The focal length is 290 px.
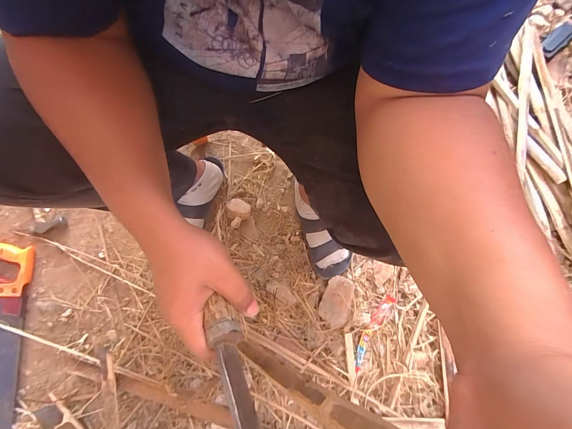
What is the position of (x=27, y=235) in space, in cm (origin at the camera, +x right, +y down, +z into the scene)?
(-60.4, 4.8, 67.5)

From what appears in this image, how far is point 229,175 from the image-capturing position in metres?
0.742

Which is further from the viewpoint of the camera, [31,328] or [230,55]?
[31,328]

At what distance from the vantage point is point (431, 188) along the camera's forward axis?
0.189 meters

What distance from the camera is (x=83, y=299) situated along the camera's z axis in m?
0.666

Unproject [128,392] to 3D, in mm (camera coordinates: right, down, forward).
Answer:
(-344, 387, 628)

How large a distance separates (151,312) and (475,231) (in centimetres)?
68.3

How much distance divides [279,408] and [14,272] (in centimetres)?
67.1

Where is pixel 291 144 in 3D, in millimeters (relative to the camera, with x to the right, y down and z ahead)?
(7, -93, 381)

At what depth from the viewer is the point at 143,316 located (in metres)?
0.653

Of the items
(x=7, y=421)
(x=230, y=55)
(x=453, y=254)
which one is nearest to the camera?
(x=453, y=254)

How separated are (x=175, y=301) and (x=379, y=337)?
1.852 ft

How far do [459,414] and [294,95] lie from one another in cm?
35.2

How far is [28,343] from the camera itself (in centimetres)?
63.3

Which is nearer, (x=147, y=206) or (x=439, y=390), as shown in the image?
(x=147, y=206)

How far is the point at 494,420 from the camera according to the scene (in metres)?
0.111

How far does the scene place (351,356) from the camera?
644mm

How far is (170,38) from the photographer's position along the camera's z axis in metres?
0.306

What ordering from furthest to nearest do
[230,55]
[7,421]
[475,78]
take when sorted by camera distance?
1. [7,421]
2. [230,55]
3. [475,78]

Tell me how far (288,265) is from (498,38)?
56.8cm

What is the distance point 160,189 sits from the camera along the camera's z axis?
280 mm

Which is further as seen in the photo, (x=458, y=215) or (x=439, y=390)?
(x=439, y=390)

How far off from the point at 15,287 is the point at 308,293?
0.650 metres
